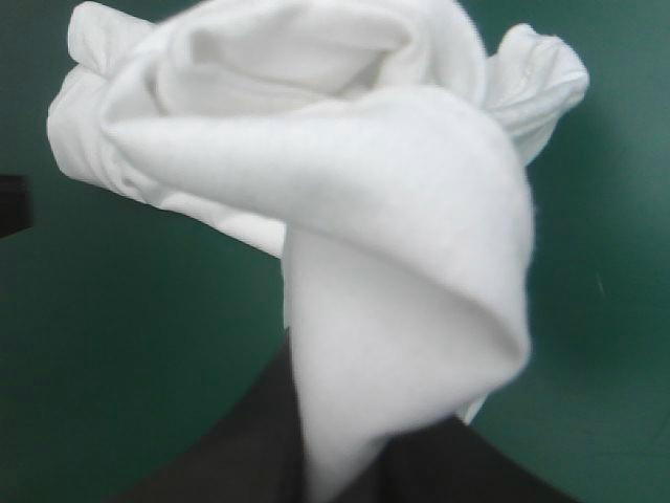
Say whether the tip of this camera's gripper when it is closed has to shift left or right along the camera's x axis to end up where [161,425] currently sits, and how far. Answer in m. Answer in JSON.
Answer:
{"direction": "left", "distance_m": 0.119}

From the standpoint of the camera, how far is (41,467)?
42.6 centimetres

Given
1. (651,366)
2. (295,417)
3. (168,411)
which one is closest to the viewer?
(295,417)

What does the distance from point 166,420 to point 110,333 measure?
86 millimetres

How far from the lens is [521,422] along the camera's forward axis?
245mm

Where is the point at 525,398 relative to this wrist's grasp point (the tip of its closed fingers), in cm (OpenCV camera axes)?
(8.8, 4.8, 12.2)

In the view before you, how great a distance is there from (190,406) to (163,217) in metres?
0.13

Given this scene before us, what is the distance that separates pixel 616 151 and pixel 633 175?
0.01m

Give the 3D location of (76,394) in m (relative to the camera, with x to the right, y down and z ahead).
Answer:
(-0.202, 0.131, 0.410)

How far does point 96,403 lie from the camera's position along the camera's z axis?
1.301ft

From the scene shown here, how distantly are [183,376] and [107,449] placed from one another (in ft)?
0.31

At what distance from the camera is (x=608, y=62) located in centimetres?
22.8

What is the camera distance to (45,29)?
1.534 feet

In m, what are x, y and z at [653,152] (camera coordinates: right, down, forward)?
(0.134, -0.031, 0.218)

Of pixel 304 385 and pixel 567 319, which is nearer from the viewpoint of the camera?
pixel 304 385

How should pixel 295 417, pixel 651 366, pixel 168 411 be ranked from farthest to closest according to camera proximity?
pixel 168 411 > pixel 651 366 > pixel 295 417

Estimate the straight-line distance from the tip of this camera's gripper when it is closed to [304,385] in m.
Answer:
0.03

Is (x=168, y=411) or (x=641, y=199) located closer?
(x=641, y=199)

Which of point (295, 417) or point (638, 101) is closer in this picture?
point (295, 417)

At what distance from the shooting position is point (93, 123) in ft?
1.17

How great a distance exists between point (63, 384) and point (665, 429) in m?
0.41

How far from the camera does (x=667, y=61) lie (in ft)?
0.71

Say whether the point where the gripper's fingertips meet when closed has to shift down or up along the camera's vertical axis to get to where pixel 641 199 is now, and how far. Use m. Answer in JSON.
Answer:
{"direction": "up", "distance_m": 0.044}

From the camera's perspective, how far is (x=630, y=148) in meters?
0.22

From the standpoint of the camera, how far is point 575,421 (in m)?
0.23

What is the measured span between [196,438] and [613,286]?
265 mm

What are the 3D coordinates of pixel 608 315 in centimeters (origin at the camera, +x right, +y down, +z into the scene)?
(11.9, 3.8, 22.6)
